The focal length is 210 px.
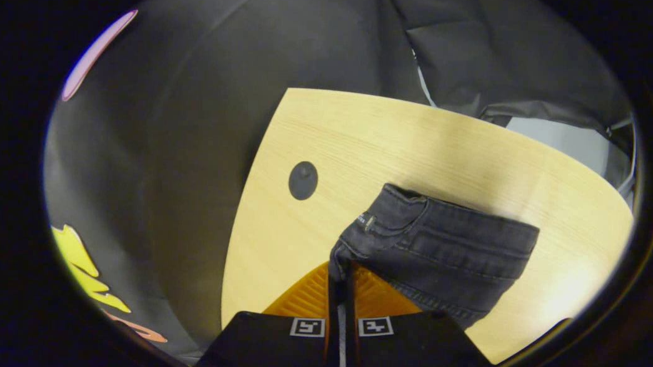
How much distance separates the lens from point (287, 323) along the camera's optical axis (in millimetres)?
64

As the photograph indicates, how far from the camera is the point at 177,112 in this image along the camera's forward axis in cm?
22.0

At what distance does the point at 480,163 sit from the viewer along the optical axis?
0.471 feet

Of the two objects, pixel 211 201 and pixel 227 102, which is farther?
pixel 211 201

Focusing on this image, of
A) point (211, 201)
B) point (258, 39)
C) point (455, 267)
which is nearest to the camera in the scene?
point (455, 267)

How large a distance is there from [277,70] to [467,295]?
0.446 metres

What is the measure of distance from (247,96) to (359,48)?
0.842ft

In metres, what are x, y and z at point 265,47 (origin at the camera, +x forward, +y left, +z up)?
(0.264, 0.114, 0.271)

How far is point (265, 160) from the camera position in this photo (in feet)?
1.160

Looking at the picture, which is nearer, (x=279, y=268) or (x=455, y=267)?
(x=455, y=267)

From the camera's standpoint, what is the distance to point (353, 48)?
32.7 centimetres

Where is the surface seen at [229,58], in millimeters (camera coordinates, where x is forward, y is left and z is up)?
(237, 163, 226)

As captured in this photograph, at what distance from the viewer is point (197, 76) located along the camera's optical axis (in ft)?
0.710

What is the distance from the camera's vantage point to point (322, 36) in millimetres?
290

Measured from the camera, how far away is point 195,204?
1.005 ft

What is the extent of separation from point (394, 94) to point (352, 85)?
0.183 metres

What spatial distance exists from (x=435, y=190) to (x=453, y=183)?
0.063 ft

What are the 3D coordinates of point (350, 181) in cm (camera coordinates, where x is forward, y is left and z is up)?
(23.4, -2.8, 0.3)

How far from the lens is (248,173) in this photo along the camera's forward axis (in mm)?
383

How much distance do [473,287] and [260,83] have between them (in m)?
0.429

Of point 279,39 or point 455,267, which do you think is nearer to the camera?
point 455,267

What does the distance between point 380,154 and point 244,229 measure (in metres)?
0.314

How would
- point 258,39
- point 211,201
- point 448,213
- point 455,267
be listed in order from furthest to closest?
point 211,201 > point 258,39 > point 448,213 > point 455,267
